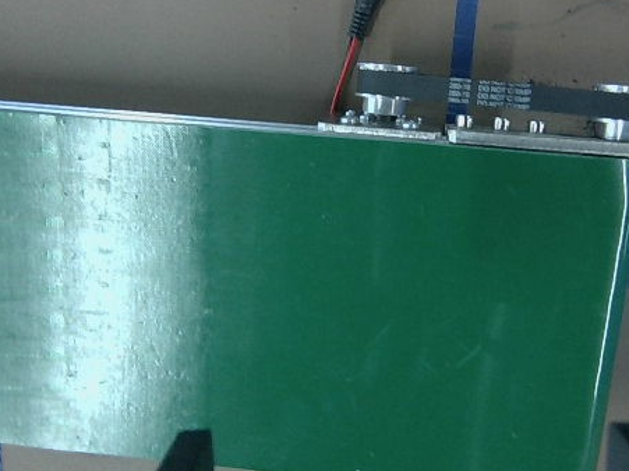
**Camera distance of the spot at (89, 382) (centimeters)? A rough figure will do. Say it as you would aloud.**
Twenty-nine centimetres

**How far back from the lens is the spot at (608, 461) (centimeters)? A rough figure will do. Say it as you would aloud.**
Fourteen centimetres

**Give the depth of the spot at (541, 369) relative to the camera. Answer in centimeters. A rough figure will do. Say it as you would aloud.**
Twenty-seven centimetres

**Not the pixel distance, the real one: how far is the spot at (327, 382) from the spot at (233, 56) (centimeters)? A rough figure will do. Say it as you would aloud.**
Sixteen centimetres

